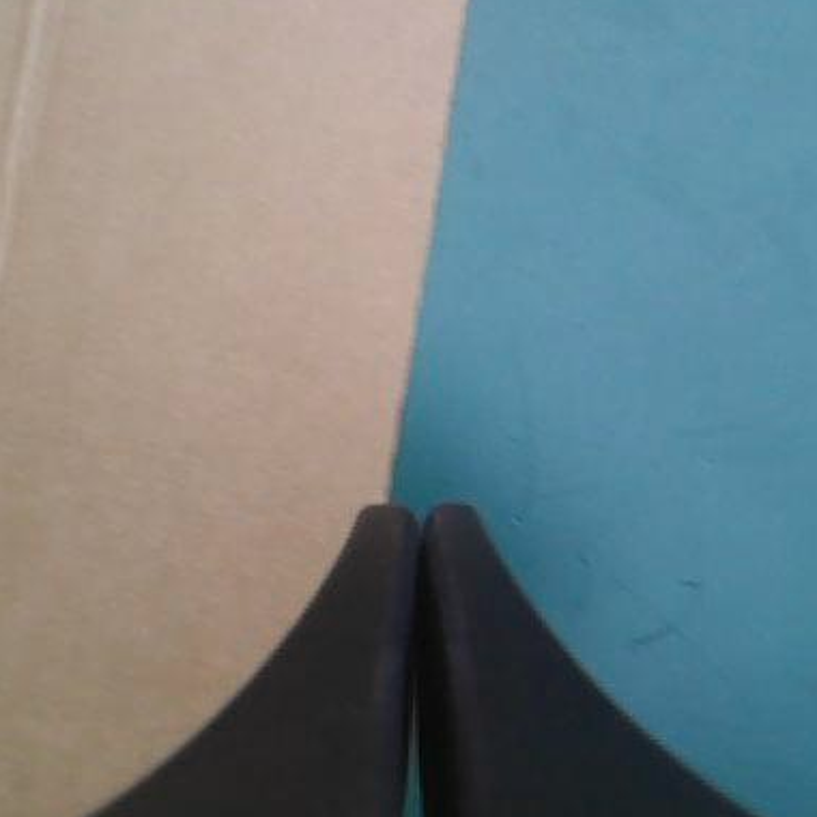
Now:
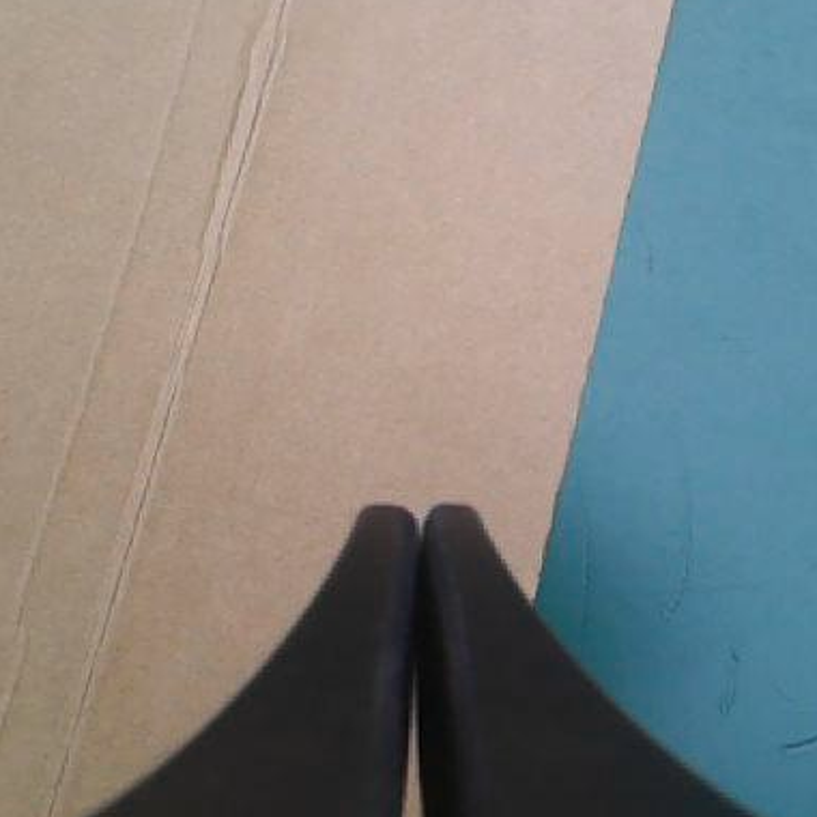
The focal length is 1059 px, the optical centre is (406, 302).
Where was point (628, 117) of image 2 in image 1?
[449, 16]
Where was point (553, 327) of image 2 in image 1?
[384, 240]
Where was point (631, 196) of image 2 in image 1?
[455, 100]
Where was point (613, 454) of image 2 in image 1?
[450, 364]
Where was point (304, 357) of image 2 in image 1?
[126, 288]
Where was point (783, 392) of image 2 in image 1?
[611, 290]
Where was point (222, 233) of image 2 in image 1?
[24, 159]
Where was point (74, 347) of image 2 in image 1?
out of view
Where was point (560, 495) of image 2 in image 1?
[399, 409]
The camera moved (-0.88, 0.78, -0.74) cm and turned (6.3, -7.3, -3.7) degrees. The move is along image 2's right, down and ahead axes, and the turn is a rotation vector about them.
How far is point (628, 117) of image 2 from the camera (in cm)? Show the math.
In image 1: (449, 16)
Lens distortion: small
Corrected for the turn = (449, 16) rotated by (-6.3, 7.3, 3.7) degrees = (598, 142)
Parallax in x = 598 − 628 = -30 px
Pixels from centre = 598 − 406 = 192 px
Depth = (focal length × move right − pixels from centre × move ahead) / parallax = (1059 × (-0.88) − 192 × (-0.74)) / (-30) = (-931.92 − (-142.08)) / (-30) = -789.84 / (-30) = 26.3 cm
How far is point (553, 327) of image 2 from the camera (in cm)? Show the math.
In image 1: (384, 240)
Lens distortion: small
Corrected for the turn = (384, 240) rotated by (-6.3, 7.3, 3.7) degrees = (520, 360)
Parallax in x = 520 − 553 = -33 px
Pixels from centre = 520 − 406 = 114 px
Depth = (focal length × move right − pixels from centre × move ahead) / parallax = (1059 × (-0.88) − 114 × (-0.74)) / (-33) = (-931.92 − (-84.36)) / (-33) = -847.56 / (-33) = 25.7 cm
